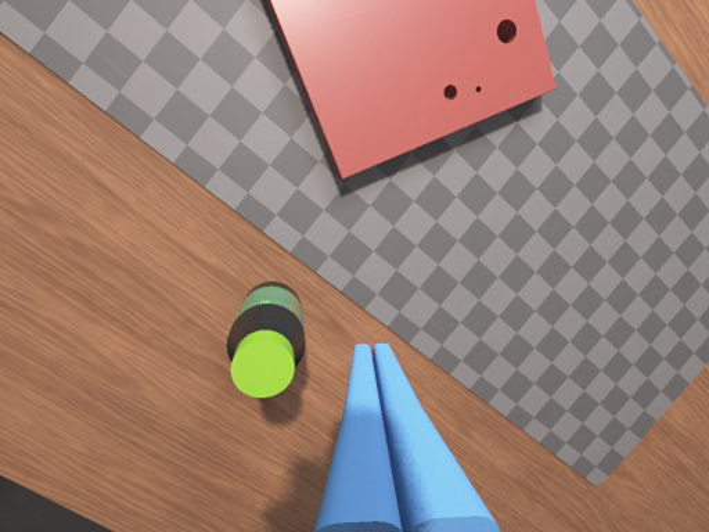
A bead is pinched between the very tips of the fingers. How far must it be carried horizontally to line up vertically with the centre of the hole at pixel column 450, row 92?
150 mm.
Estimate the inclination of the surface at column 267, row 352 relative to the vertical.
90 deg.
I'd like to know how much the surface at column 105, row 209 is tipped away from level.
0 deg.
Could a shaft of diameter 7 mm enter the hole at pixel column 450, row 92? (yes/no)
Yes.
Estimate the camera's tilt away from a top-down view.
15 deg.
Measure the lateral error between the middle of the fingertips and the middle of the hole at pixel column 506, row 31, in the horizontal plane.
204 mm.
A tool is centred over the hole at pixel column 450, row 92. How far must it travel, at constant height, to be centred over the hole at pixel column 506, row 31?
55 mm.
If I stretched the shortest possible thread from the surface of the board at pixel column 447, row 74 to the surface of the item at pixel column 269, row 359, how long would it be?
85 mm.
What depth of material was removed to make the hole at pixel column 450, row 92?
9 mm.
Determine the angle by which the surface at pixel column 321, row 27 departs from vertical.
90 deg.
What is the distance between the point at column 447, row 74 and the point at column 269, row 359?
211 mm.
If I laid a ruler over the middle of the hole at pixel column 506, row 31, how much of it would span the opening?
15 mm.
